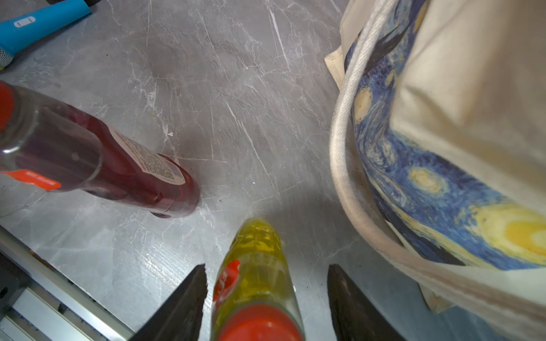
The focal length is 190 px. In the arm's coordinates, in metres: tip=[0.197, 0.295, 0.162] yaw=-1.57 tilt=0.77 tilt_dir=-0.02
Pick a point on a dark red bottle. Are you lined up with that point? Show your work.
Dark red bottle: at (65, 152)
Where the gripper would land if it went straight down: (265, 249)
Offset right in the image ≈ -0.104 m
Offset up in the image ≈ 0.055 m
Image right, in the arm's axes = (cos(yaw), sin(yaw)) = (cos(-1.57), sin(-1.57)) = (0.001, -1.000)
Image up, in the arm's axes = (-sin(yaw), cos(yaw)) = (1.000, 0.001)
Move = offset right × image right + offset up × image up = -0.104 × (0.001, -1.000) + 0.055 × (1.000, 0.001) = (0.055, 0.104) m
Target = tip + move = (0.197, 0.295) + (0.055, 0.104) = (0.252, 0.399) m
Distance to move = √(0.055² + 0.104²) = 0.118 m
Lined up (within 0.02 m)? 0.118 ≥ 0.02, so no
